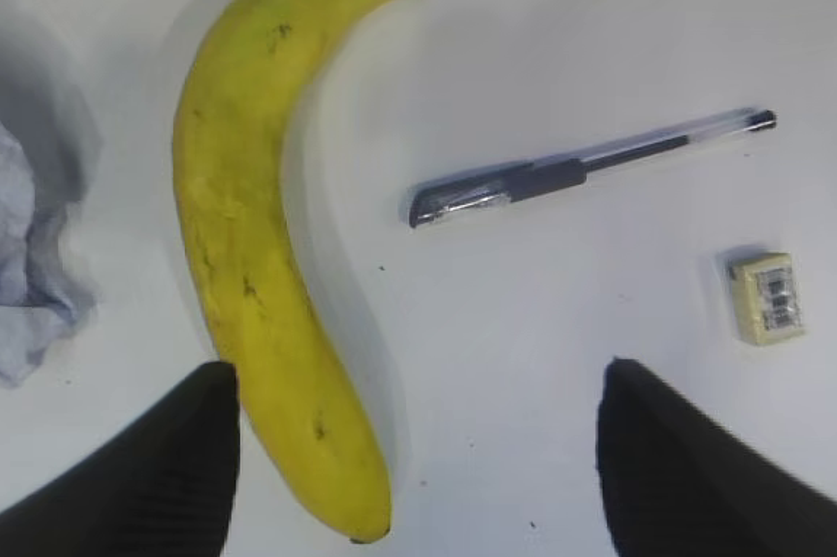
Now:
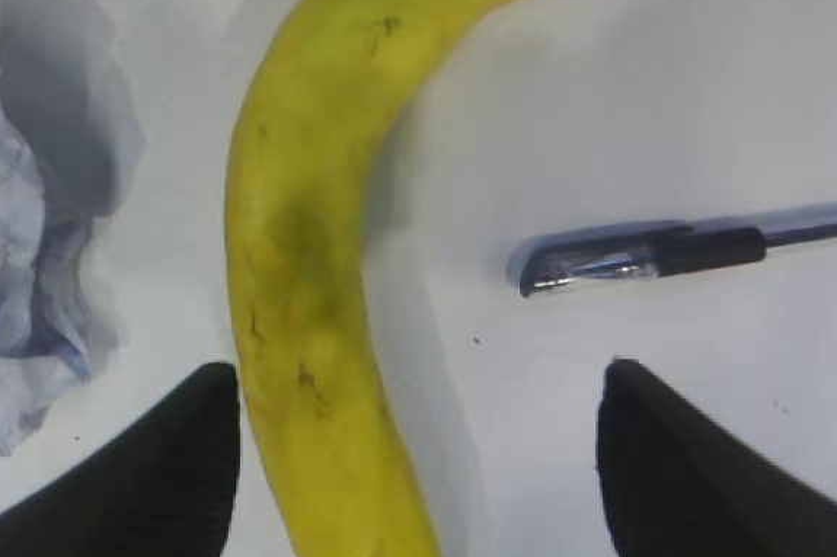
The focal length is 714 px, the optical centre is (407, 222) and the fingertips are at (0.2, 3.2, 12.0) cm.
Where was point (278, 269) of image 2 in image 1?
[220, 212]
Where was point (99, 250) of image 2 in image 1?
[74, 229]
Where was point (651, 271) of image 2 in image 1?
[505, 199]
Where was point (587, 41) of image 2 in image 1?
[436, 34]
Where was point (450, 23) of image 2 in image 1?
[330, 27]
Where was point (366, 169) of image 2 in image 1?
[280, 137]
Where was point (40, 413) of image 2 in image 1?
[40, 353]
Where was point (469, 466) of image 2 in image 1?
[387, 367]
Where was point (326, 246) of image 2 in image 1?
[255, 193]
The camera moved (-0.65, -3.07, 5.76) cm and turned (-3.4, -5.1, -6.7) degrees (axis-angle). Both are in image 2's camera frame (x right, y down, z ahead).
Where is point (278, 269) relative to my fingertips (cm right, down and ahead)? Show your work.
In image 1: (220, 212)
Lens distortion: small
Corrected for the turn = (220, 212) rotated by (3.4, 5.1, 6.7) degrees = (291, 152)
Parallax in y = 152 - 269 = -117 px
Pixels from centre = 152 - 222 = -70 px
Depth = (focal length * move down - pixels from centre * move ahead) / parallax = (714 * (-3.07) - (-70) * 5.76) / (-117) = (-2191.98 - (-403.2)) / (-117) = -1788.78 / (-117) = 15.3 cm
Right of the camera = (x - centre x) * depth / focal length = (278 - 407) * 15.3 / 714 = -2.8 cm
Down from the camera = (y - centre y) * depth / focal length = (269 - 222) * 15.3 / 714 = 1.0 cm
From the fingertips = (right, down, depth) - fingertips = (-2.8, 1.0, 15.3) - (0.2, 3.2, 12.0) = (-3.0, -2.2, 3.3) cm
Would the fingertips close on that exact spot? no
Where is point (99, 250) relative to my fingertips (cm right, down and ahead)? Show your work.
In image 1: (74, 229)
Lens distortion: small
Corrected for the turn = (74, 229) rotated by (3.4, 5.1, 6.7) degrees = (151, 153)
Parallax in y = 153 - 250 = -97 px
Pixels from centre = 153 - 222 = -69 px
Depth = (focal length * move down - pixels from centre * move ahead) / parallax = (714 * (-3.07) - (-69) * 5.76) / (-97) = (-2191.98 - (-397.44)) / (-97) = -1794.54 / (-97) = 18.5 cm
Right of the camera = (x - centre x) * depth / focal length = (99 - 407) * 18.5 / 714 = -8.0 cm
Down from the camera = (y - centre y) * depth / focal length = (250 - 222) * 18.5 / 714 = 0.7 cm
From the fingertips = (right, down, depth) - fingertips = (-8.0, 0.7, 18.5) - (0.2, 3.2, 12.0) = (-8.2, -2.5, 6.5) cm
Would the fingertips close on that exact spot? no
